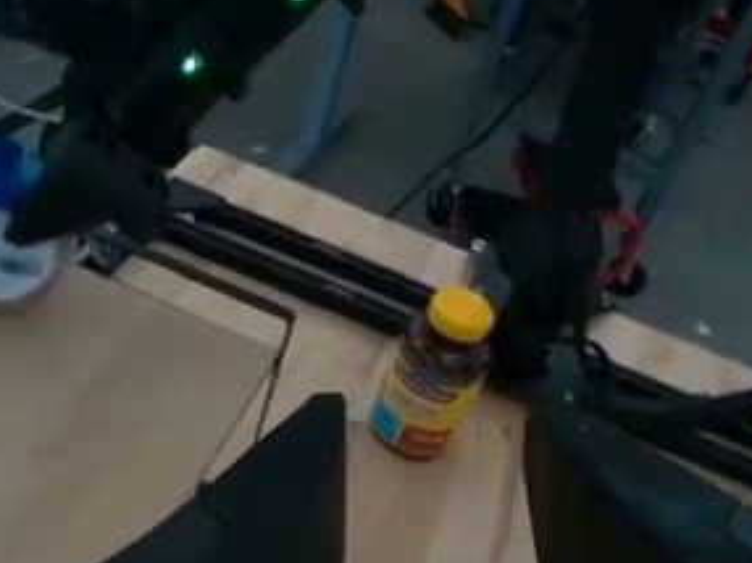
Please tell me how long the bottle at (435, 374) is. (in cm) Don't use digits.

fourteen centimetres

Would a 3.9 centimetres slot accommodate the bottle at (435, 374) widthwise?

no

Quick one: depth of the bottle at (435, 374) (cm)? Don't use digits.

sixty-three centimetres

